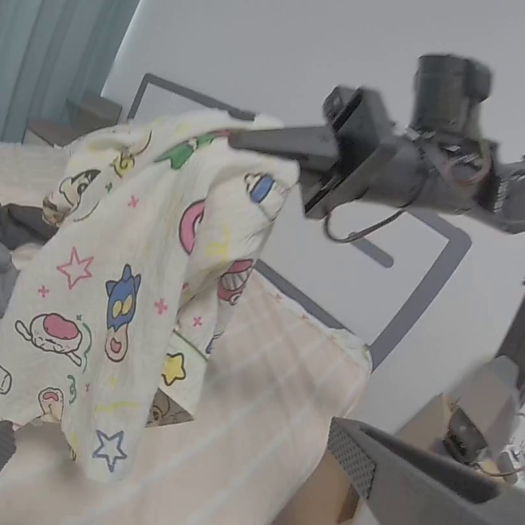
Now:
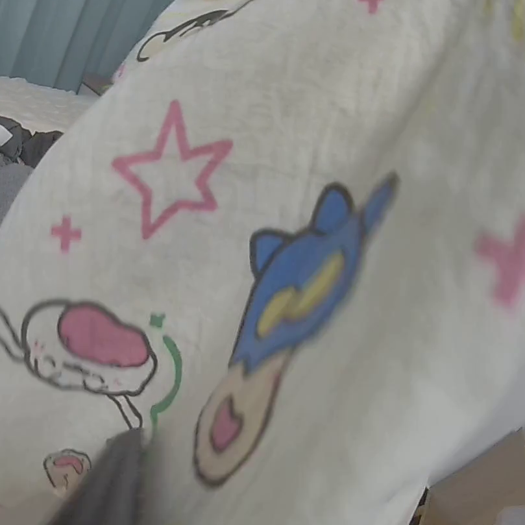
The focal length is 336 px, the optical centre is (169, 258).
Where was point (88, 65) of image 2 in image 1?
[31, 110]
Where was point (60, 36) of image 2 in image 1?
[4, 87]
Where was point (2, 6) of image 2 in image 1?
out of view
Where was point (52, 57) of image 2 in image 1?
out of view
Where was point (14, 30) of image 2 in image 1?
out of view
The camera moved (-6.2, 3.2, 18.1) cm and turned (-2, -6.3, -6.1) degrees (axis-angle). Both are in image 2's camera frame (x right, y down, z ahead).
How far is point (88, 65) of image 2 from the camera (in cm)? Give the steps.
In image 1: (31, 110)
Lens distortion: too large to triangulate
Depth by eye: about 146.6 cm
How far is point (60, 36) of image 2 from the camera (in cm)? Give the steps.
In image 1: (4, 87)
Lens distortion: too large to triangulate
Depth by eye: about 123.6 cm
